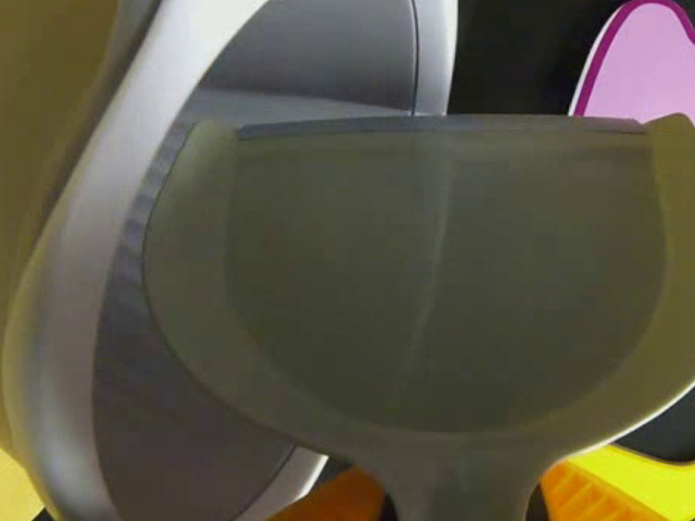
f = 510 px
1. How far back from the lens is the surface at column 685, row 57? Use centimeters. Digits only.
21.1
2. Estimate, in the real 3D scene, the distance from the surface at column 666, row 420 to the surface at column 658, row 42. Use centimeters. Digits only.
33.2
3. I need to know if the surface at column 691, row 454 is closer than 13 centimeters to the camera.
No.
